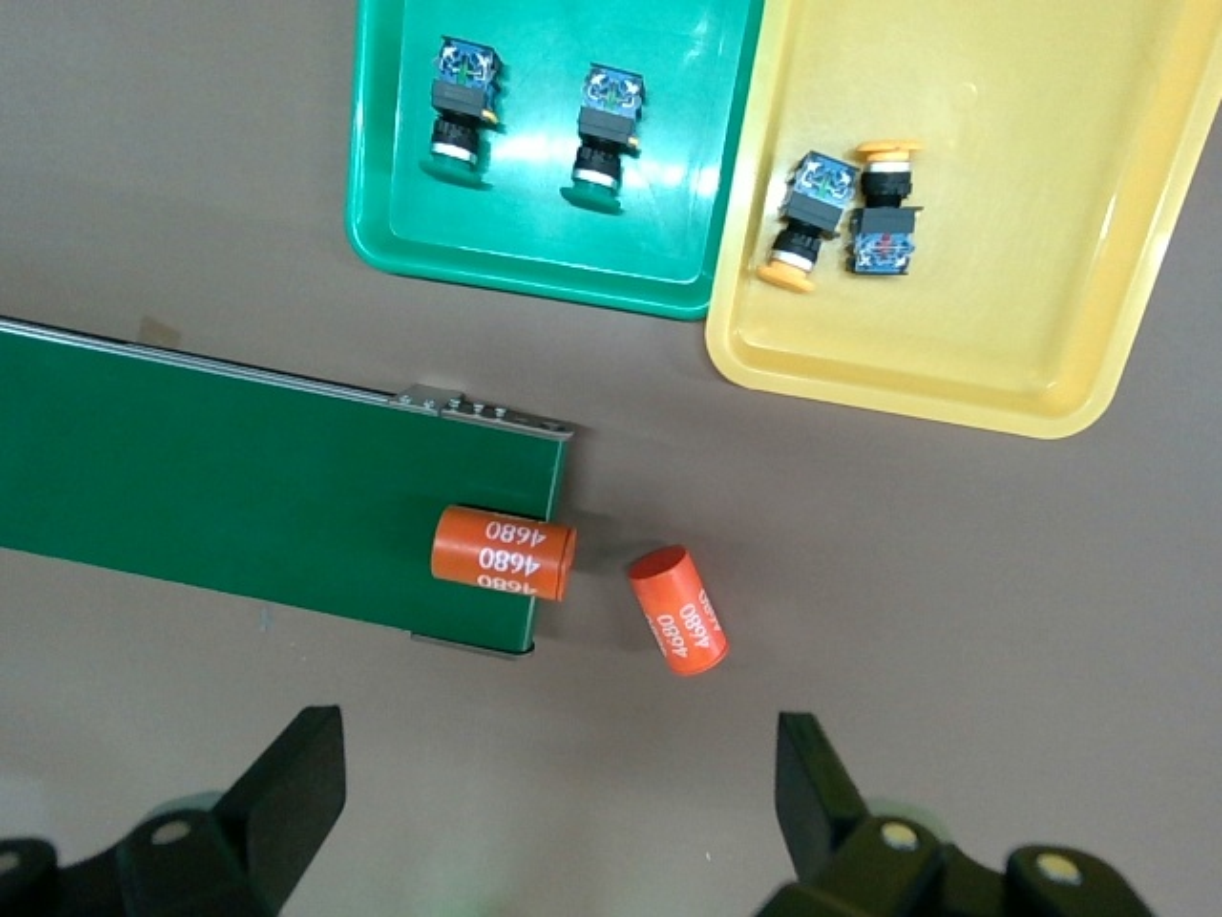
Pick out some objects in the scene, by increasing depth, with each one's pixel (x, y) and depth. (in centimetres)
orange cylinder: [526, 556], 44.6 cm
yellow tray: [1064, 138], 45.4 cm
green tray: [695, 58], 45.5 cm
green tray: [306, 493], 47.3 cm
orange cylinder: [671, 593], 50.4 cm

